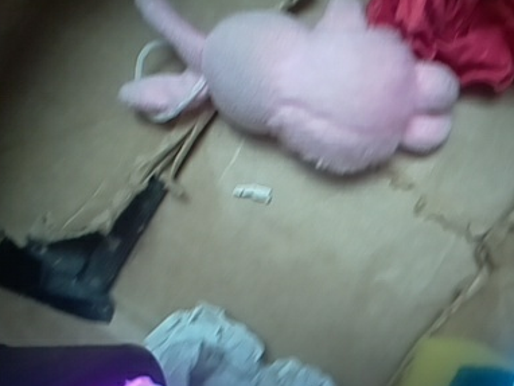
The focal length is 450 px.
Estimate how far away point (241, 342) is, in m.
0.142
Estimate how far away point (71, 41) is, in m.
0.161
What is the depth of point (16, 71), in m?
0.161
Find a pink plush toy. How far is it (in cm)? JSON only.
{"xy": [341, 89], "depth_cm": 12.1}
